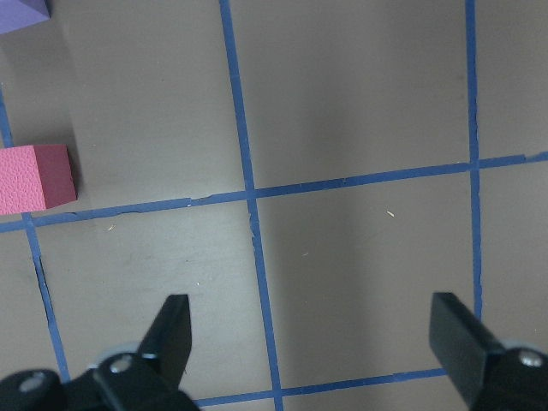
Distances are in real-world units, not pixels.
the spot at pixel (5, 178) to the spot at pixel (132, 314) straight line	7.5 in
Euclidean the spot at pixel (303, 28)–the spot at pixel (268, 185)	6.3 in
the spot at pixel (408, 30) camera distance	15.7 in
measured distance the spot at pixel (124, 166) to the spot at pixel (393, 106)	11.2 in
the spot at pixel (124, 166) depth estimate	16.5 in
